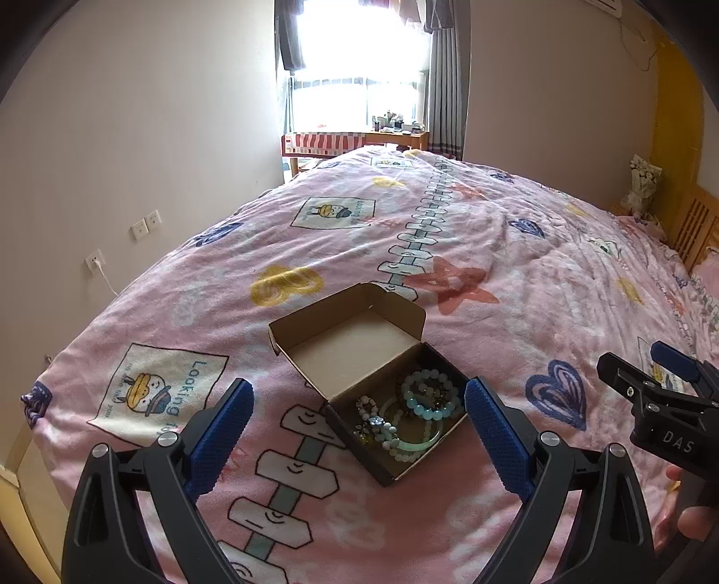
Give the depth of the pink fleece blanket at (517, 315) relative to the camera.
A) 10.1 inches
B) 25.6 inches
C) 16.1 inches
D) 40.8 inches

C)

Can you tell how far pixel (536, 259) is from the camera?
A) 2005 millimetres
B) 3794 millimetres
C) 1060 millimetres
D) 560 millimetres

D)

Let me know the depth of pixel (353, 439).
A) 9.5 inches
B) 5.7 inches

A)

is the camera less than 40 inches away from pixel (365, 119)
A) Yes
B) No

B)

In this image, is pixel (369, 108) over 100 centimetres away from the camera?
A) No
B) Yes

B)

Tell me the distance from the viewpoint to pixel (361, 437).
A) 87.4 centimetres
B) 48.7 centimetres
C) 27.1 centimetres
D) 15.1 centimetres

C)

